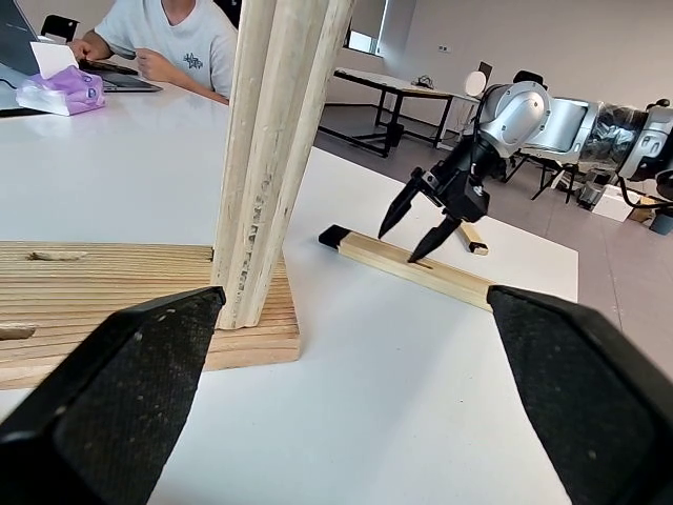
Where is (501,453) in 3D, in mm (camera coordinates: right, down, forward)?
(108, 127, 224)

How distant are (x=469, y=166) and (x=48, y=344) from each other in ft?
1.195

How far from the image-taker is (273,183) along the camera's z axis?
15.9cm

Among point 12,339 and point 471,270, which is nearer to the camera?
point 12,339

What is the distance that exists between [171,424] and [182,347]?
17 millimetres

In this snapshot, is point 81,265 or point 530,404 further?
point 81,265

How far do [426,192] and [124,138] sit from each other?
1.627ft

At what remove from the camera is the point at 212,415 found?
0.656 feet

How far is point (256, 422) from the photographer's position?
0.202 m

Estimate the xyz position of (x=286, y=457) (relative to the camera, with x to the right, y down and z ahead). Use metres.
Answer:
(-0.036, 0.110, 0.190)

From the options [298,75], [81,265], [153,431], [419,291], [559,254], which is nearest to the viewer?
[153,431]

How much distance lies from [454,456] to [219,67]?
4.157 feet

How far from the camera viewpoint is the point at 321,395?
8.95 inches

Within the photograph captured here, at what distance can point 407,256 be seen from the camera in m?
0.388

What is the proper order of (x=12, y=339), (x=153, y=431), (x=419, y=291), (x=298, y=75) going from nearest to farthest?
(x=153, y=431), (x=298, y=75), (x=12, y=339), (x=419, y=291)

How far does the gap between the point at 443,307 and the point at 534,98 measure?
220 mm

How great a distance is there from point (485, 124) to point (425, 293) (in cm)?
18.3

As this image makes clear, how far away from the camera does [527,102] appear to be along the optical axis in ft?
0.993

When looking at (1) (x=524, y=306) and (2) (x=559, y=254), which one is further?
(2) (x=559, y=254)

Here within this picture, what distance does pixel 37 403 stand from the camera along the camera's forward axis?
48 mm

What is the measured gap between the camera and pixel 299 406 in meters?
0.217

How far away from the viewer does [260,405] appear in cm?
21.2

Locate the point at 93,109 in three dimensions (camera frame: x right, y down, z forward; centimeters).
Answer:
(-47.7, -30.6, 59.7)
